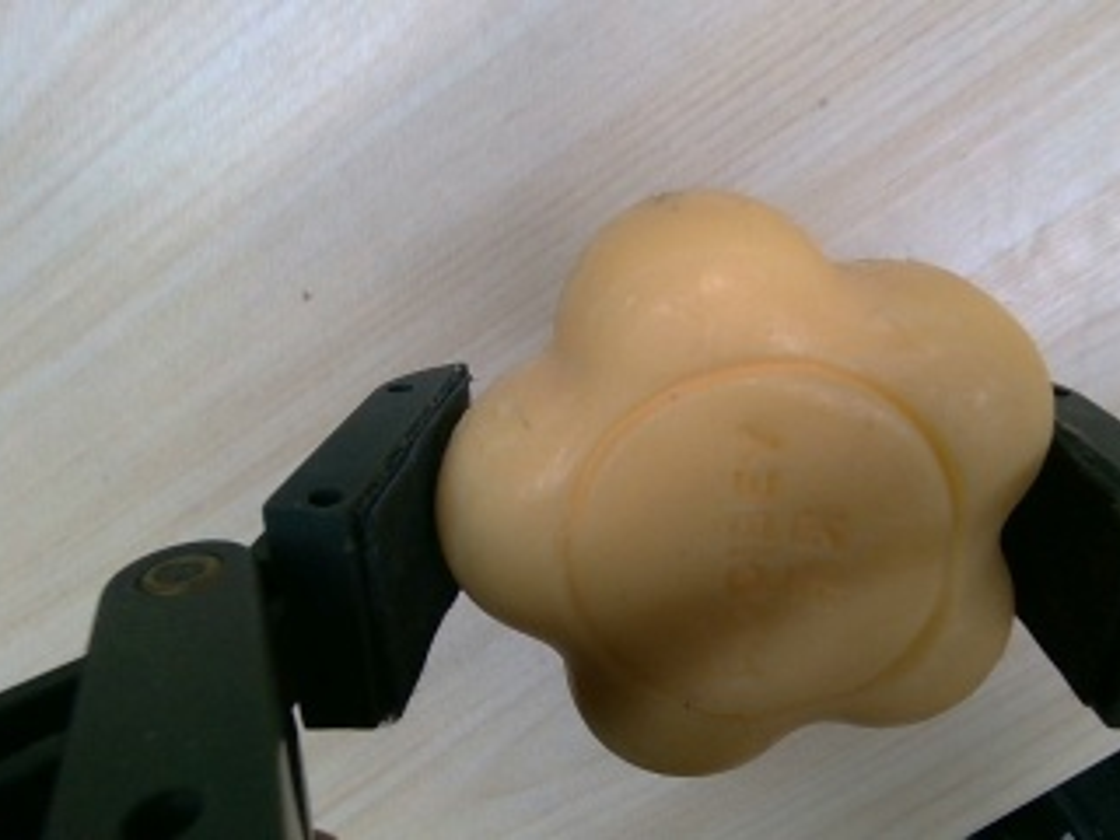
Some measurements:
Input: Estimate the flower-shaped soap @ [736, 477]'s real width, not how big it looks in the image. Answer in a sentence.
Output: I'd say 6.3cm.
